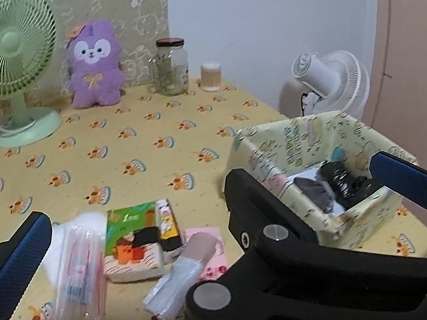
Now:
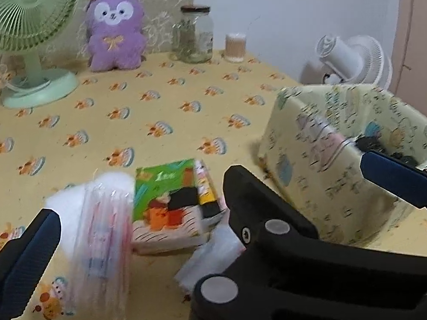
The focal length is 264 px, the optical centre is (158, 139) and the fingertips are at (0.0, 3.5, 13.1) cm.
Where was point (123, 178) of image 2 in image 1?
[98, 218]
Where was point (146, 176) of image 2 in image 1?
[115, 217]
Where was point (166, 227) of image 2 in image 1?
[130, 261]
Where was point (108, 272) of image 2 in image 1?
[85, 298]
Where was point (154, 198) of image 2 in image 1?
[122, 237]
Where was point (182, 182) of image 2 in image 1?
[144, 223]
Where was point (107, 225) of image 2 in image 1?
[84, 259]
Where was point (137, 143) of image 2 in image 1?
[114, 182]
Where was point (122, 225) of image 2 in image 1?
[96, 259]
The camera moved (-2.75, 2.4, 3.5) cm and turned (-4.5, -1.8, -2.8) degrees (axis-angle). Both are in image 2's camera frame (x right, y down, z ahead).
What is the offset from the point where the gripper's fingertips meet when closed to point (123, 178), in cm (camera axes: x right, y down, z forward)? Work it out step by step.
Same point in image 1: (98, 218)
Lens distortion: too large to triangulate
Depth by eye: about 24.6 cm
Right of the camera = (x - centre x) * depth / focal length = (123 - 158) * 24.6 / 264 = -3.3 cm
Down from the camera = (y - centre y) * depth / focal length = (178 - 139) * 24.6 / 264 = 3.6 cm
From the fingertips = (right, down, depth) - fingertips = (-3.3, 3.6, 24.6) - (0.0, 3.5, 13.1) = (-3.3, 0.1, 11.5) cm
Is that point where the fingertips would close? no
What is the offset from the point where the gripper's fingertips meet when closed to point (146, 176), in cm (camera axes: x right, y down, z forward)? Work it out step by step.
Same point in image 1: (115, 217)
Lens distortion: too large to triangulate
Depth by eye: about 21.8 cm
Right of the camera = (x - centre x) * depth / focal length = (146 - 158) * 21.8 / 264 = -1.0 cm
Down from the camera = (y - centre y) * depth / focal length = (176 - 139) * 21.8 / 264 = 3.1 cm
From the fingertips = (right, down, depth) - fingertips = (-1.0, 3.1, 21.8) - (0.0, 3.5, 13.1) = (-1.0, -0.4, 8.7) cm
Is that point where the fingertips would close? no
